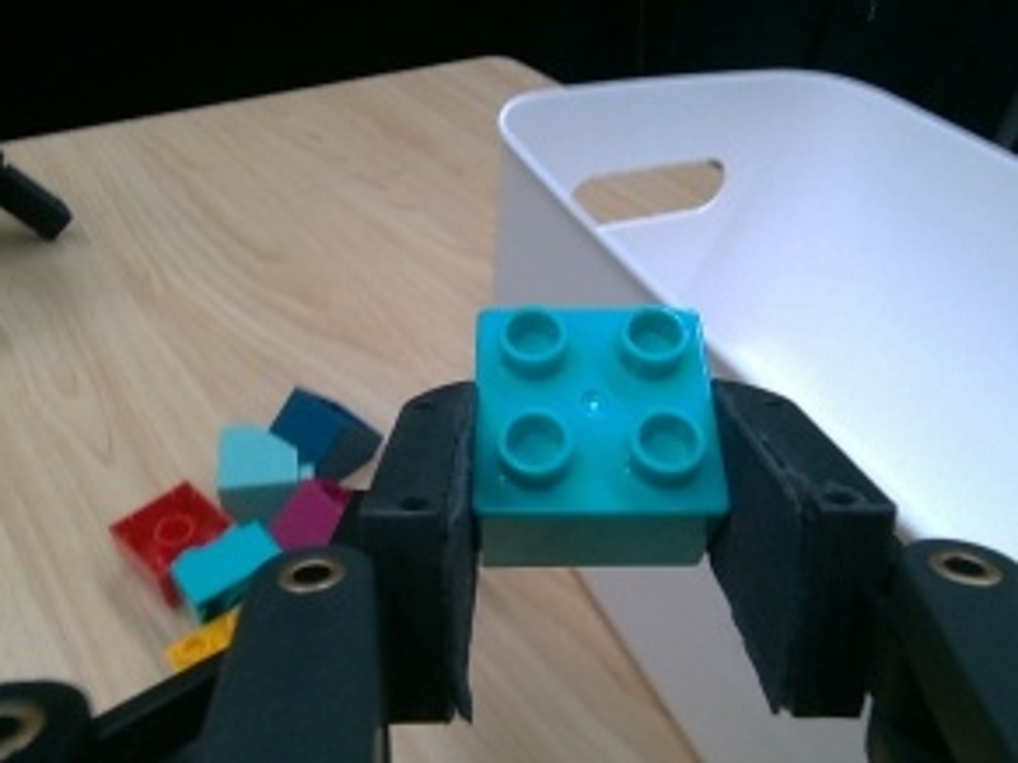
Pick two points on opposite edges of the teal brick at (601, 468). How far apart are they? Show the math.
Actual size ~ 3.8 cm
Endpoints: (601, 309), (601, 565)
Apparent size = 565 - 309 = 256 px
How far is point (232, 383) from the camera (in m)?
0.36
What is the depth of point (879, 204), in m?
0.33
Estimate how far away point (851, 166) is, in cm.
33.2
